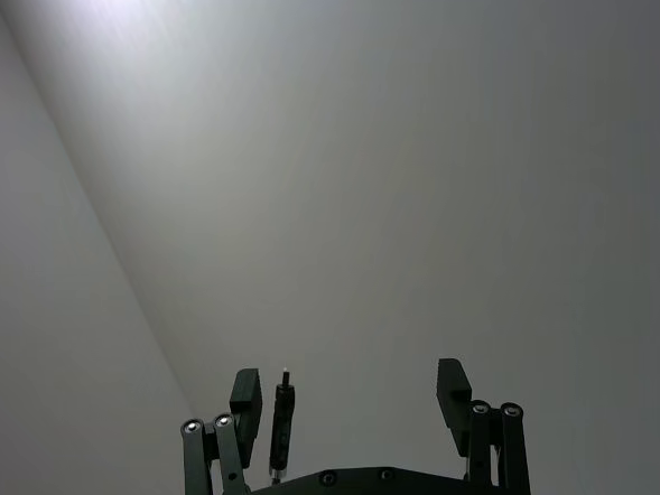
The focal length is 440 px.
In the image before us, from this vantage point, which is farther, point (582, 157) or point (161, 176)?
point (161, 176)

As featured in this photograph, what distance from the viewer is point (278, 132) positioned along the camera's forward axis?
474 mm

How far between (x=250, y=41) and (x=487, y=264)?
0.325 metres

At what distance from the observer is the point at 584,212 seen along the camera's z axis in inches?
11.79

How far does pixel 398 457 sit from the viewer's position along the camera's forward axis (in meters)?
0.510

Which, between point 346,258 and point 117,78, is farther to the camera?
point 117,78

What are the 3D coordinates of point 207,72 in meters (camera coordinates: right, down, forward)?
(-0.143, -0.206, 0.518)

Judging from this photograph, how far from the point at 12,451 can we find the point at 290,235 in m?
0.574

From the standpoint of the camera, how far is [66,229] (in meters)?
0.814

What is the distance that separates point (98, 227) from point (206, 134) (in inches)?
16.69

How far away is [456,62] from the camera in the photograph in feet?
1.065

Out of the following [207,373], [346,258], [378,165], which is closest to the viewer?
[378,165]

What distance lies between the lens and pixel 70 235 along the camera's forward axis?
32.11 inches

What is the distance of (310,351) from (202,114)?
0.327 m

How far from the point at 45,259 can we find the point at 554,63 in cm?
82.6

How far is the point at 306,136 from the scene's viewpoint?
44.8 centimetres

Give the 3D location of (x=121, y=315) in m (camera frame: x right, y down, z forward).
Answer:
(-0.399, 0.130, 0.849)

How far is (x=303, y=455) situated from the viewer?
650 millimetres

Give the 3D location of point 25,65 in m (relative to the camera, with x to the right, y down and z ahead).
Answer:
(-0.577, -0.345, 0.837)

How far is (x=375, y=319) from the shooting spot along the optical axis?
1.525 feet

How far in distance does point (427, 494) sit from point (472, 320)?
0.985ft

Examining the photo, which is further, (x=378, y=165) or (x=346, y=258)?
(x=346, y=258)

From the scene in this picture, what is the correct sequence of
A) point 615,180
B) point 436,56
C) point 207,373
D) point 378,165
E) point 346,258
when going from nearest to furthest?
point 615,180, point 436,56, point 378,165, point 346,258, point 207,373
